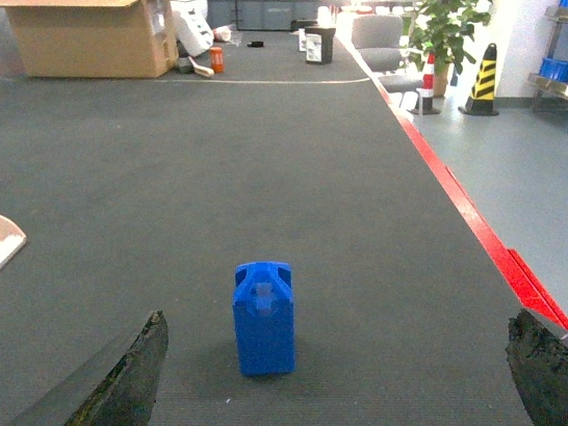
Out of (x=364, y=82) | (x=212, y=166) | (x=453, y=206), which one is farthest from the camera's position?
(x=364, y=82)

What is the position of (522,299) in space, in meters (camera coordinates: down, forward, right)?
(0.090, 0.418, 0.247)

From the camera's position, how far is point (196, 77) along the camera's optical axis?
143.8 centimetres

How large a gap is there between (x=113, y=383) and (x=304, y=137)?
853 mm

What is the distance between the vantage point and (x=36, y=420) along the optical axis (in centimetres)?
6.6

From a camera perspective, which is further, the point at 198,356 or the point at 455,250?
the point at 455,250

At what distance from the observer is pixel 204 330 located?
38.6 cm

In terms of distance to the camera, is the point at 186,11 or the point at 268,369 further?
the point at 186,11

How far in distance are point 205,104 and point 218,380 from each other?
92.1 centimetres

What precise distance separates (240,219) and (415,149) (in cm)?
43.8

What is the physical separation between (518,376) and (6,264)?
551mm

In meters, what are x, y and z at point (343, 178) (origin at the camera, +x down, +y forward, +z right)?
(-0.060, 0.715, 0.103)

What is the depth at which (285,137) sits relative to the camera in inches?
35.53

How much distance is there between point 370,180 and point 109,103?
79.6 cm

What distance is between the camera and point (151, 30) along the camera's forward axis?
1.37m

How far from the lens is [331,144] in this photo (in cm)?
86.3

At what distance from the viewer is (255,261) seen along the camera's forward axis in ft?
1.60

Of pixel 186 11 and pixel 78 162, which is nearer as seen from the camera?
pixel 78 162

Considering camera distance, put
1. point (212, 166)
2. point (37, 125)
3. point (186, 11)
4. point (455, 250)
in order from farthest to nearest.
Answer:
point (186, 11) → point (37, 125) → point (212, 166) → point (455, 250)

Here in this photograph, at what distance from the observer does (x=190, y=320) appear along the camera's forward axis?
1.312ft

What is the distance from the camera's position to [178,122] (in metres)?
1.00

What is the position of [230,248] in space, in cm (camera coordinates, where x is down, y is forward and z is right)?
(4.4, 51.4, -6.6)

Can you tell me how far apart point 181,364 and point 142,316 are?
8.0cm
